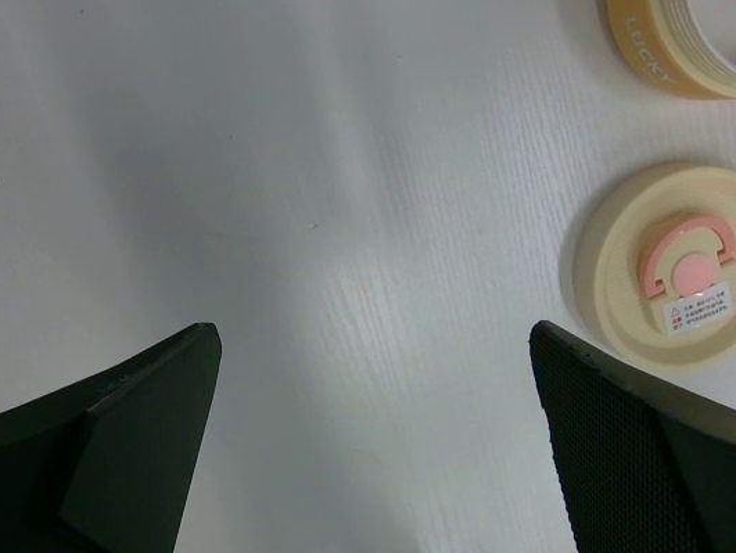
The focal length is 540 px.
- distance camera to point (x=219, y=531): 0.31 meters
- point (x=679, y=56) range from camera: 0.23 meters
- distance camera to point (x=129, y=255): 0.26 meters
- camera-to-point (x=7, y=129) distance: 0.24 meters
- point (x=133, y=232) / point (x=149, y=45) distance: 0.09 meters
- point (x=149, y=45) z distance from camera: 0.24 meters
